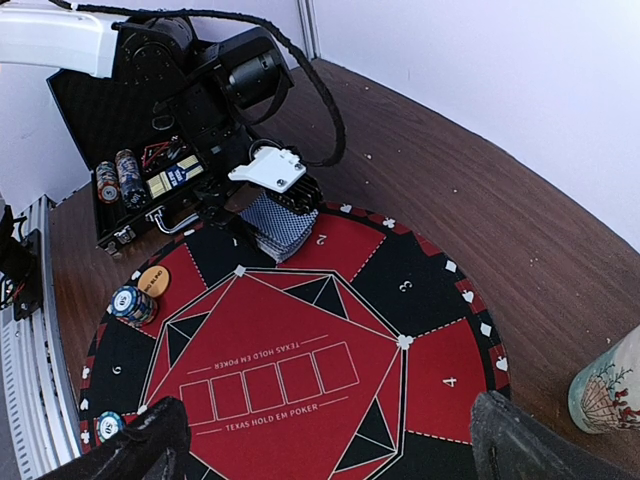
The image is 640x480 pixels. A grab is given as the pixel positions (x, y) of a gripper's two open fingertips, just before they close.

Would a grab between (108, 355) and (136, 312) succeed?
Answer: No

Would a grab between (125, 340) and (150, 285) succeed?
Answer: Yes

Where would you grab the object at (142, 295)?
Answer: [[123, 332], [154, 290]]

